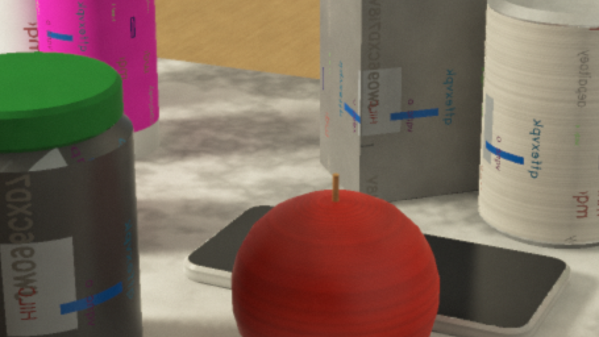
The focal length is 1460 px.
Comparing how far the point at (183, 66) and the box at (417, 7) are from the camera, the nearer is the box at (417, 7).
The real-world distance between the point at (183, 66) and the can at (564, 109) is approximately thirty-four centimetres.
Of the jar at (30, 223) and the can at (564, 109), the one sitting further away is the can.
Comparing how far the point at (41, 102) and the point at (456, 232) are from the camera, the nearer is the point at (41, 102).
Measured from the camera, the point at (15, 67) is fifty-three centimetres away.
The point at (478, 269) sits sixty-two centimetres from the camera.
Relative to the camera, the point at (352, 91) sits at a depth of sixty-nine centimetres.
